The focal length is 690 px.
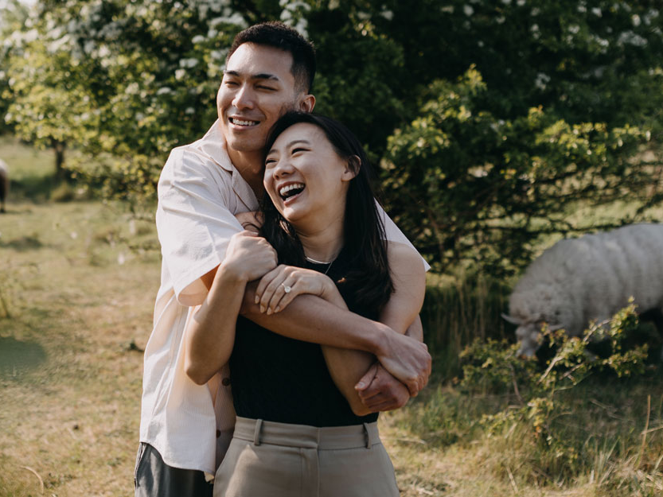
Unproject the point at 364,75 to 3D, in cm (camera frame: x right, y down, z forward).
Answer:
(30, -160, 644)

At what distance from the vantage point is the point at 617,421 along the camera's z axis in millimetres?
5711

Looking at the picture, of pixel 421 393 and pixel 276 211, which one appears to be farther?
pixel 421 393

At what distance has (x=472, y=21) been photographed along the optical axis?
23.1 feet

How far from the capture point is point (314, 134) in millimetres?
2455

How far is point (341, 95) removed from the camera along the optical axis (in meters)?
6.24

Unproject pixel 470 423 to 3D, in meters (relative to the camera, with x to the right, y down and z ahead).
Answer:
(1.07, 1.37, 5.55)

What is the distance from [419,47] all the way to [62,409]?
495 cm

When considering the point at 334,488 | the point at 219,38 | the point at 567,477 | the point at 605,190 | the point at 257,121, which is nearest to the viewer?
the point at 334,488

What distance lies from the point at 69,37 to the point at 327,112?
9.16 feet

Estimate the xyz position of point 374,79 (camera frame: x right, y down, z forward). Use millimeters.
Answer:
(388, -1572, 6517)

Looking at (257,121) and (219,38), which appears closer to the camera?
(257,121)

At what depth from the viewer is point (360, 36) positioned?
682 centimetres

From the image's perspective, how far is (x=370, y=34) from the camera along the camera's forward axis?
6540mm

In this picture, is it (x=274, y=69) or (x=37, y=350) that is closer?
(x=274, y=69)

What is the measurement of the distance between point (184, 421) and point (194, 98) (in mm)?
4800

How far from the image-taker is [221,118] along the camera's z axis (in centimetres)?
279

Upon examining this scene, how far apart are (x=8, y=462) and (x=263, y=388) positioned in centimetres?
325

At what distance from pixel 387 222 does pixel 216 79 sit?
4.09 m

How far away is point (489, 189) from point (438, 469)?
3021mm

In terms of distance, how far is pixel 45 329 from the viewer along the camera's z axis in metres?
7.37

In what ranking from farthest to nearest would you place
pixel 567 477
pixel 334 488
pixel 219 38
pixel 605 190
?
pixel 605 190 → pixel 219 38 → pixel 567 477 → pixel 334 488

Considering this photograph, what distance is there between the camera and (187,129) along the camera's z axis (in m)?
6.66
